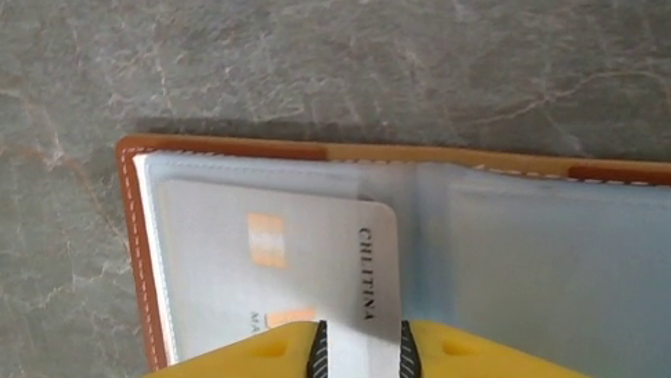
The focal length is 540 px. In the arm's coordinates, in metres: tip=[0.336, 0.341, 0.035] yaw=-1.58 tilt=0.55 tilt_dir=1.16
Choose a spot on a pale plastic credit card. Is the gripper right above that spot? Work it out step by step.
Pale plastic credit card: pixel (281, 256)
Where the gripper would land: (380, 327)
Error right in the image ≈ -0.021 m
Error up in the image ≈ 0.010 m
Image right, in the arm's axes = (cos(yaw), sin(yaw)) = (cos(-1.58), sin(-1.58)) = (-0.009, -1.000)
Image up, in the arm's axes = (-sin(yaw), cos(yaw)) = (1.000, -0.009)
Move = error right × image right + error up × image up = -0.021 × (-0.009, -1.000) + 0.010 × (1.000, -0.009) = (0.010, 0.021) m
Goal = tip + move = (0.336, 0.341) + (0.010, 0.021) = (0.346, 0.362) m
Distance to move = √(0.010² + 0.021²) = 0.023 m
Lined up (within 0.02 m)? 0.023 ≥ 0.02, so no
